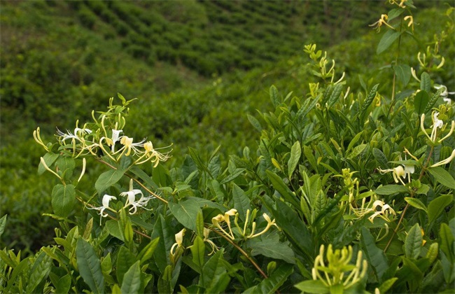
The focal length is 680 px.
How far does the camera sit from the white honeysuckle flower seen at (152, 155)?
Somewhere near 77.5 centimeters.
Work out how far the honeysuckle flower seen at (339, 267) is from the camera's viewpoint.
Looks like 59.4 centimeters.
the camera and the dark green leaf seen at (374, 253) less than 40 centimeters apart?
nope
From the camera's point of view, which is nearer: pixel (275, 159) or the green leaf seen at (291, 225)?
The green leaf seen at (291, 225), it seems.
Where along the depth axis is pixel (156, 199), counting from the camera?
Somewhere near 86.6 centimeters.
